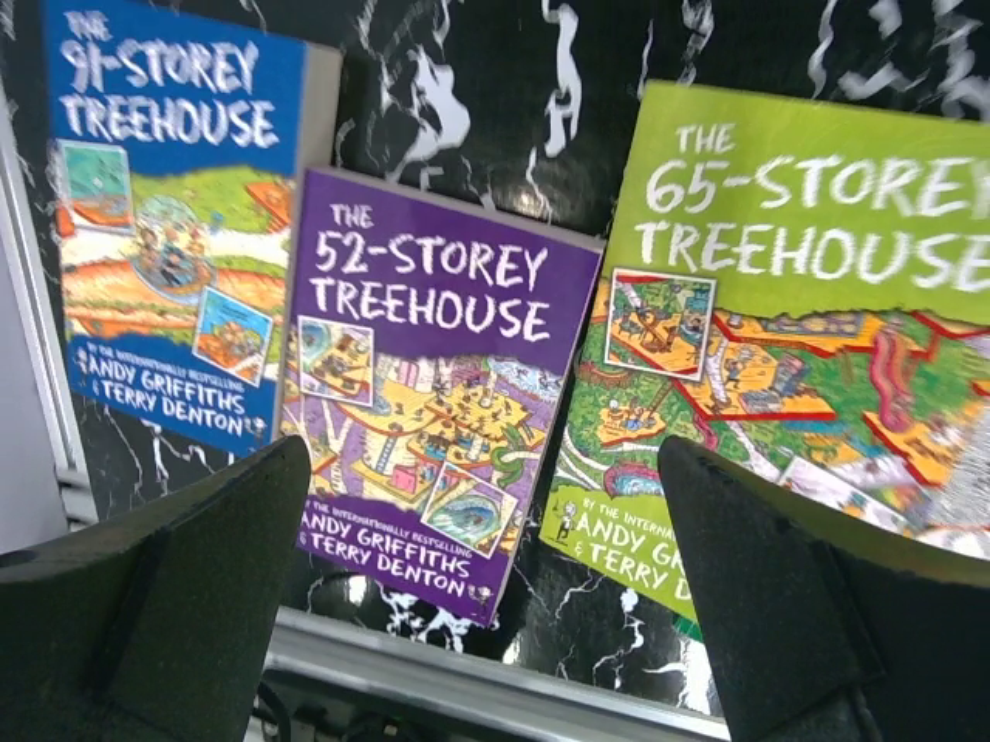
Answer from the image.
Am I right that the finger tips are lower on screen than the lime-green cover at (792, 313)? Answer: Yes.
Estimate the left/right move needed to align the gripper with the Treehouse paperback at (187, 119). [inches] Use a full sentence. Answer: The lateral shift required before the jaws line up with the Treehouse paperback at (187, 119) is 5.2 inches left.
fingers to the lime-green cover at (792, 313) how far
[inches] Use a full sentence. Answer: Measured from the fingertips, the lime-green cover is 4.8 inches away.
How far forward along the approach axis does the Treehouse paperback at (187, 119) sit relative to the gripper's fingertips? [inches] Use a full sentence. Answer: The Treehouse paperback at (187, 119) lies ahead of the gripper tips, along the gripper axis, by 6.6 inches.
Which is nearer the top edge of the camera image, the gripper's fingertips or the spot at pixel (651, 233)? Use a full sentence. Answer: The spot at pixel (651, 233) is nearer the top of the camera image than the gripper's fingertips.
